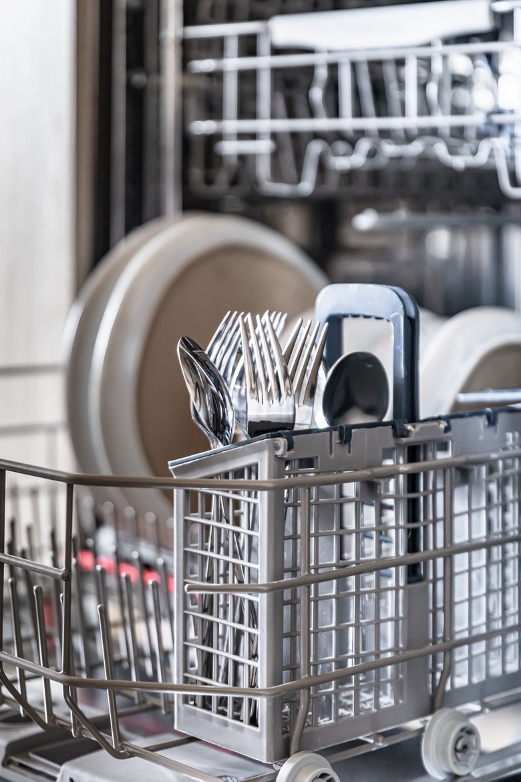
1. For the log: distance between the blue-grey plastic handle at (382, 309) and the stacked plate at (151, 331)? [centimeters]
54.4 cm.
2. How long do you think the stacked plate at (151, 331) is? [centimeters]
28.5 cm.
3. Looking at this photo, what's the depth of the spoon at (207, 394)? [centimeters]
85.3 cm.
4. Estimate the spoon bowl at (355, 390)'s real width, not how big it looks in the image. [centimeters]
4.0 cm.
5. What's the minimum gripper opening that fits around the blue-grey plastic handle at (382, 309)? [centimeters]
6.3 cm.
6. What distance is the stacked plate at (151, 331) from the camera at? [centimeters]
140.4 cm.
